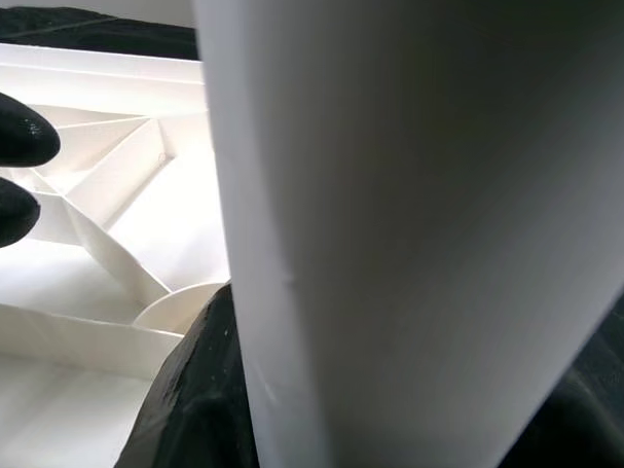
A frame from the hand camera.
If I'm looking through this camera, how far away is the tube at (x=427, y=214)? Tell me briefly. The estimated depth of the tube at (x=427, y=214) from the camera is 4.6 cm.
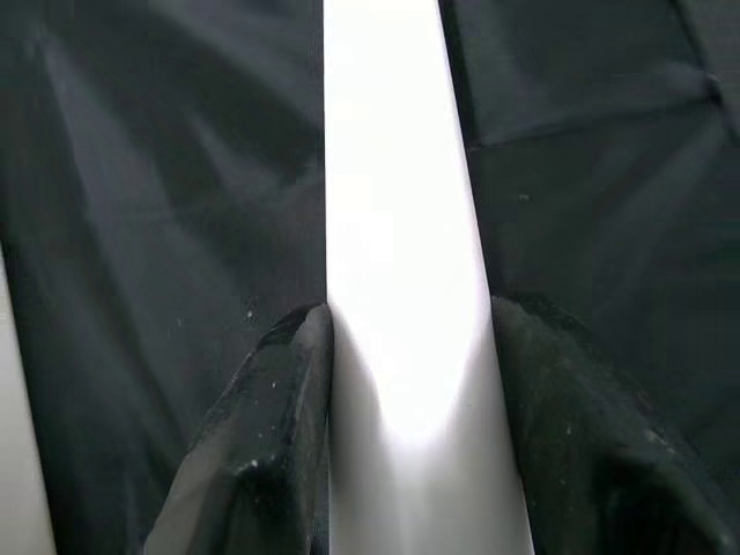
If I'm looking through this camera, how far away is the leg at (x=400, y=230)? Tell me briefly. The estimated depth of the leg at (x=400, y=230) from the camera is 9.8 cm.
